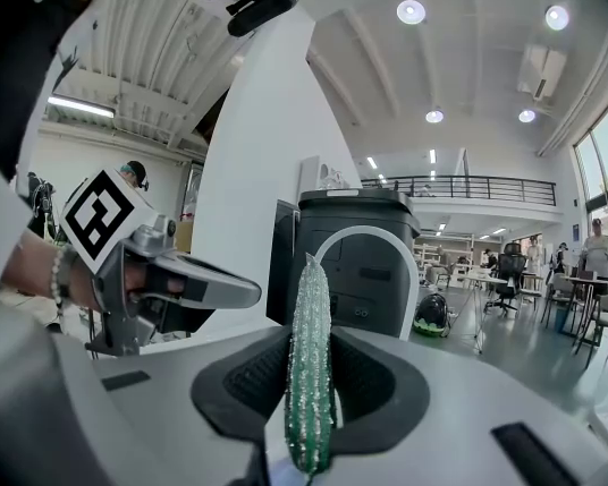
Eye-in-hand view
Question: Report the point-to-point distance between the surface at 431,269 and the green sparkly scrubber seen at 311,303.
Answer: Around 562 cm, point to point.

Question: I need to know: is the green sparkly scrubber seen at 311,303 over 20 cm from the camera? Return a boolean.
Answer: false

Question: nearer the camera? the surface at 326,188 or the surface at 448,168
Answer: The surface at 326,188 is closest.

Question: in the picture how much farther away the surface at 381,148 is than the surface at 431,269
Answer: Roughly 65 cm farther from the camera.

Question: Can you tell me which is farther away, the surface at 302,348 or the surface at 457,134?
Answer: I'd go with the surface at 457,134.

